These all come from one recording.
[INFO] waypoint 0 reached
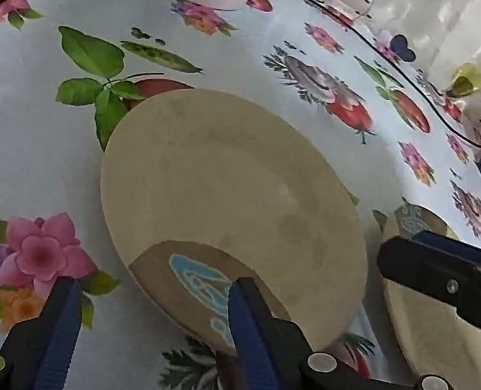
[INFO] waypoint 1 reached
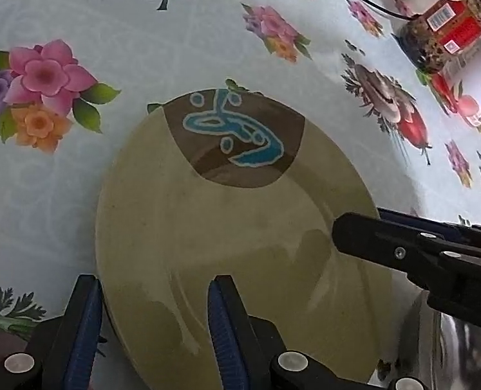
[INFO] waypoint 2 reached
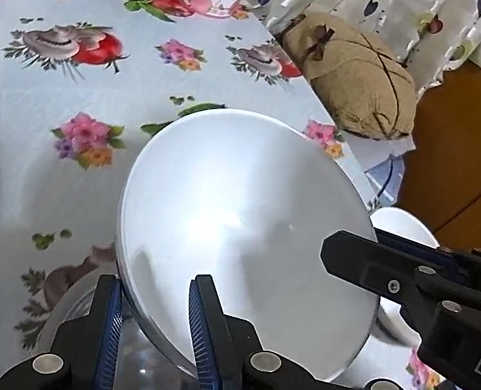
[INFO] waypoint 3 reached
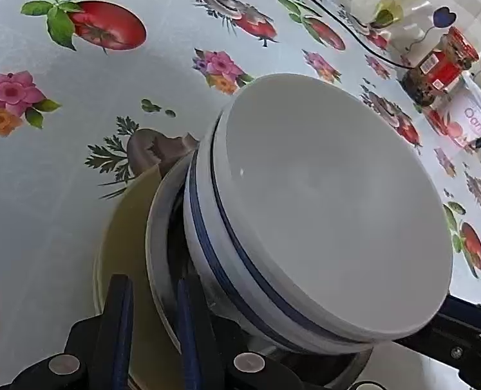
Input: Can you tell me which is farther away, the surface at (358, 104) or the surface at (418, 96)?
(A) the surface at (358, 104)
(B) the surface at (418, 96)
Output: B
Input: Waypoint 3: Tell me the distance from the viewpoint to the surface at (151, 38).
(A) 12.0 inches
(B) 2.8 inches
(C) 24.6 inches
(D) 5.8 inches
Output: A
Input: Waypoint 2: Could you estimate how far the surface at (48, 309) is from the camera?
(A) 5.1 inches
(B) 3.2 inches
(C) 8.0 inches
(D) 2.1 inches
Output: C
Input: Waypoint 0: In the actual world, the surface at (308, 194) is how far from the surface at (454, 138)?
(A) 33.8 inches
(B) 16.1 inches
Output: B
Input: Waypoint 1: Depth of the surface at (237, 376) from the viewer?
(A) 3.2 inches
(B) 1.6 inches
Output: A
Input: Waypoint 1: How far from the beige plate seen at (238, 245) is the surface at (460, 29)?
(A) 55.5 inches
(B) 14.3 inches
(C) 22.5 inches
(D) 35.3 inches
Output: B
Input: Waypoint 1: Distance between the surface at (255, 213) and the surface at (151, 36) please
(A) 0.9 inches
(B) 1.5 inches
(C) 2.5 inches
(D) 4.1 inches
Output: D
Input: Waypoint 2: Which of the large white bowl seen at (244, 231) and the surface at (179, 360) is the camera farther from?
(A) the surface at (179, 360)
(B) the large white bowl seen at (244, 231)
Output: B
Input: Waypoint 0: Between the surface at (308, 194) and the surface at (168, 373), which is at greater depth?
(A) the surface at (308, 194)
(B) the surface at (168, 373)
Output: A
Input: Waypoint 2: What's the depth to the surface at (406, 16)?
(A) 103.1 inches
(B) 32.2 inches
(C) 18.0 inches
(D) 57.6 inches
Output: B
